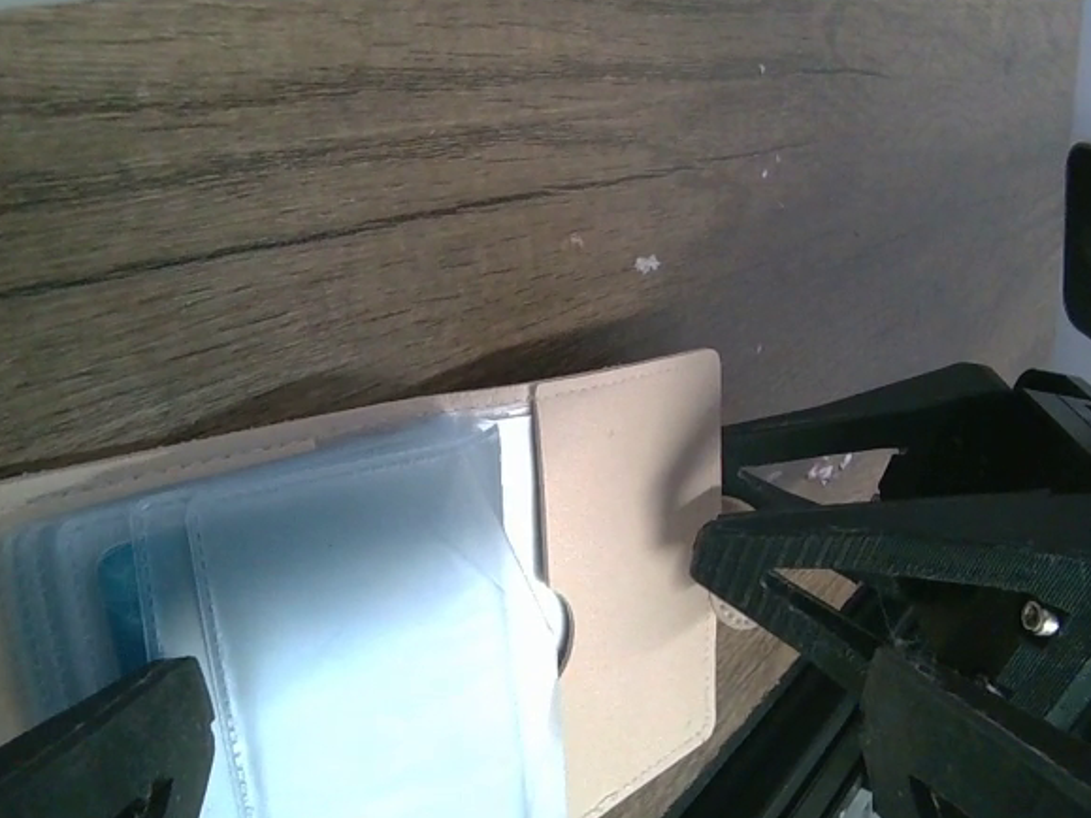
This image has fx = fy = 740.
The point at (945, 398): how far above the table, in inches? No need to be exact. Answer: 2 inches.
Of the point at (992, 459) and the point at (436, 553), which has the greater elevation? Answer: The point at (992, 459).
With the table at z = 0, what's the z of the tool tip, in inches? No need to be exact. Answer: 2 inches.
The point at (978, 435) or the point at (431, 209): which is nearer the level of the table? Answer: The point at (431, 209).
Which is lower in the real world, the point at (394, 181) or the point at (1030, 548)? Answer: The point at (394, 181).
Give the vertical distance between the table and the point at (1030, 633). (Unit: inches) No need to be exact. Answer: 3 inches.
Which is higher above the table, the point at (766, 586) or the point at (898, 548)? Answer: The point at (898, 548).
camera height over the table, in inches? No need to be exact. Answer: 4 inches.
